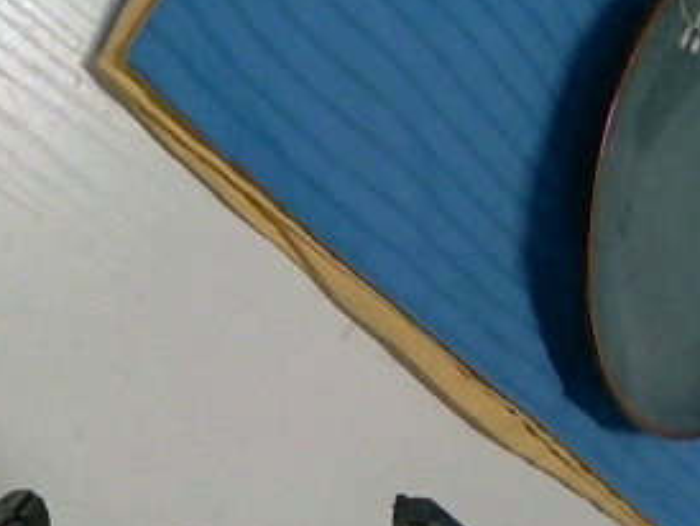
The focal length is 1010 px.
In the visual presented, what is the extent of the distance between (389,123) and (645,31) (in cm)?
10.5

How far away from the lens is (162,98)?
0.259m

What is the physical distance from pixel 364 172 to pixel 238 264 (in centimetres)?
4.9

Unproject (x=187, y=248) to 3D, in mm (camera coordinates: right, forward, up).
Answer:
(-46, 285, 4)

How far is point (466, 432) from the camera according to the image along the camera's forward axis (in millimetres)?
383

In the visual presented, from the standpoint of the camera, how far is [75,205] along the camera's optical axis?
0.259 m

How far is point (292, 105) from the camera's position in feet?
0.959

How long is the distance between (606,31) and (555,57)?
2.8 centimetres

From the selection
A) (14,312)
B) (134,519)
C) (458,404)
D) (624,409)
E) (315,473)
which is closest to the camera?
(14,312)

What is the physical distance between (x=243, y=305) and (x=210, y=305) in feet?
0.040

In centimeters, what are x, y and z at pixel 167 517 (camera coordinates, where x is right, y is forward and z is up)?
(-5.5, 29.6, -7.7)

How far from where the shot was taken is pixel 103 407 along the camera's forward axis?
275mm

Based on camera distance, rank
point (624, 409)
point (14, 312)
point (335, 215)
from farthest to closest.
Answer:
point (624, 409) > point (335, 215) > point (14, 312)

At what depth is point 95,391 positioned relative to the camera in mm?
272

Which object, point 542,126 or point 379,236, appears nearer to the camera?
point 379,236

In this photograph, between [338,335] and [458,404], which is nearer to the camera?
[338,335]

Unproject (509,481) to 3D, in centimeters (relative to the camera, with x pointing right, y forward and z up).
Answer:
(6.5, 40.6, -8.9)

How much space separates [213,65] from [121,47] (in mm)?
27

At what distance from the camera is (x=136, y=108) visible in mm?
264

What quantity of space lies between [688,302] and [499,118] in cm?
14.9

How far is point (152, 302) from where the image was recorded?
280mm

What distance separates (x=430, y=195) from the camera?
13.25 inches
